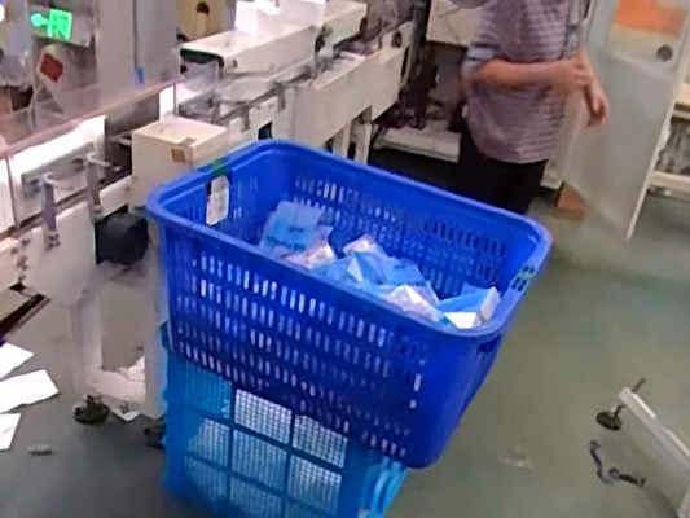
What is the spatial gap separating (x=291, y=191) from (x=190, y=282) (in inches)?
16.02

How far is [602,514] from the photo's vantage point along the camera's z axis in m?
1.992

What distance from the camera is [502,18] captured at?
6.995 ft

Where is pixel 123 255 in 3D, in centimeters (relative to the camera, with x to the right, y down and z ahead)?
(-51.3, -0.7, 169.9)

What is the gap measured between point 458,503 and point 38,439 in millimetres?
1164

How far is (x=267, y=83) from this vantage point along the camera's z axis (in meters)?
2.234

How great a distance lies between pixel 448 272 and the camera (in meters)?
1.667

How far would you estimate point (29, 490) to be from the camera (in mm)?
1898

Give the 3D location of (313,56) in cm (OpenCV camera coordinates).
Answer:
(-11.0, -71.8, 260.0)

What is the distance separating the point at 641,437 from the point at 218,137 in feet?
5.159

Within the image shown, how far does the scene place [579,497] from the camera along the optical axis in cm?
203.2

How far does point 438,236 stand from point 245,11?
1.037 meters

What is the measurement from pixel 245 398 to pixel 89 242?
0.478m

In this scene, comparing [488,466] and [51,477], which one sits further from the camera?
[488,466]

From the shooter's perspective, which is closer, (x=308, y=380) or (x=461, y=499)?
(x=308, y=380)

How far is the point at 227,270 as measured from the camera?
4.473ft

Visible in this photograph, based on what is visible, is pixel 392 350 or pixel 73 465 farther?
pixel 73 465

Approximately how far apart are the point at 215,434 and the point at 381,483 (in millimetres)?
413

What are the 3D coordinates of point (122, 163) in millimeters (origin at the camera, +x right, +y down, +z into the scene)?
(-477, -204, 1571)

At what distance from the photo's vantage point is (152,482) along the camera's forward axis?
1925 mm

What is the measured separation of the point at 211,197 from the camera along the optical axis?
1.576 metres

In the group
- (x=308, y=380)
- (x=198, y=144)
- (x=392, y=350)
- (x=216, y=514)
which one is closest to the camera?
(x=392, y=350)

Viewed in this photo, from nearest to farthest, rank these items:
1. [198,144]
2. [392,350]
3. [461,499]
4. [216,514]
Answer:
[392,350] < [198,144] < [216,514] < [461,499]
